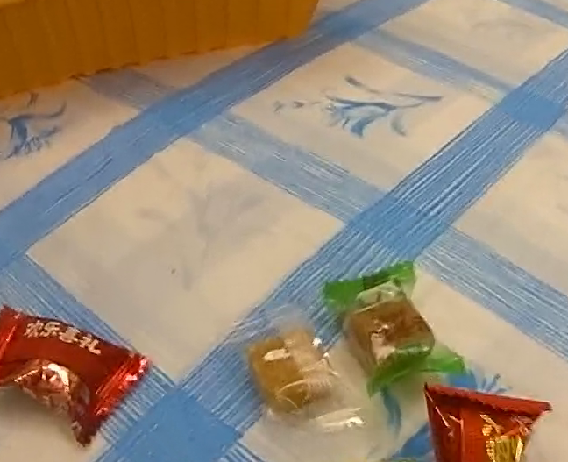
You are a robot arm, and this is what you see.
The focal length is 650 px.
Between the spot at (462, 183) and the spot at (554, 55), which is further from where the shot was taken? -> The spot at (554, 55).
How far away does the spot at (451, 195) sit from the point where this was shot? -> About 0.247 meters.
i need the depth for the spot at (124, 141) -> About 0.280 meters.
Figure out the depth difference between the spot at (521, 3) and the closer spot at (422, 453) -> About 0.205 meters.
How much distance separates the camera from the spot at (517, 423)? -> About 0.159 meters.
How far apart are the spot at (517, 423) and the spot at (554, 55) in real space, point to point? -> About 0.241 meters.
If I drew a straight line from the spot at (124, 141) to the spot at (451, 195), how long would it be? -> About 0.140 meters.
